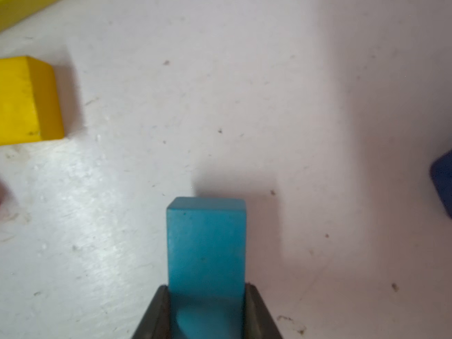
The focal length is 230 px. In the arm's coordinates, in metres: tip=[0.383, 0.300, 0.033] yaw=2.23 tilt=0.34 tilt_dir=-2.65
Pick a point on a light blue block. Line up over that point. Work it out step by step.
Light blue block: at (205, 246)
Going straight down, the gripper lands at: (216, 298)
Offset right in the image ≈ -0.004 m
Offset up in the image ≈ 0.024 m
Image right, in the arm's axes = (cos(yaw), sin(yaw)) = (cos(2.23), sin(2.23)) = (-0.612, 0.790)
Image up, in the arm's axes = (-sin(yaw), cos(yaw)) = (-0.790, -0.612)
Move = offset right × image right + offset up × image up = -0.004 × (-0.612, 0.790) + 0.024 × (-0.790, -0.612) = (-0.017, -0.018) m
Goal = tip + move = (0.383, 0.300) + (-0.017, -0.018) = (0.366, 0.282) m
Distance to move = √((-0.017)² + (-0.018)²) = 0.025 m
Lined up before moving (within 0.02 m)? 0.025 ≥ 0.02, so no
